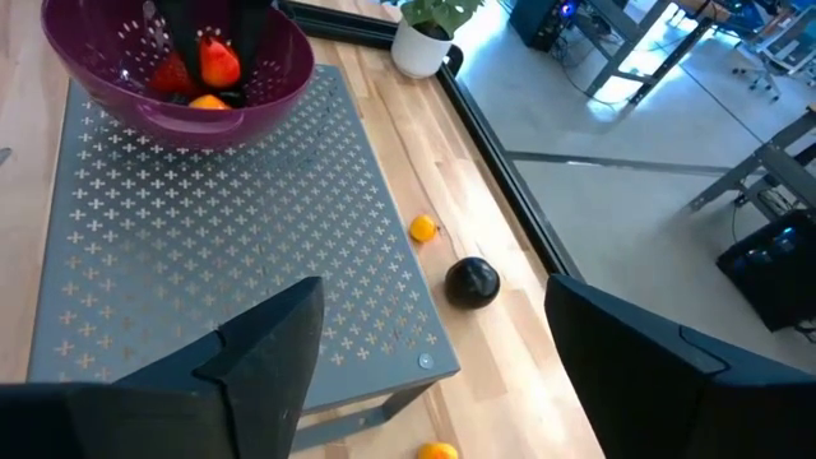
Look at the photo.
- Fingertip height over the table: 28.1 centimetres
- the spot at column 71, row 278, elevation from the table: 13.4 centimetres
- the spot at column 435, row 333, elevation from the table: 13.5 centimetres
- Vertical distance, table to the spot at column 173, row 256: 13.4 centimetres
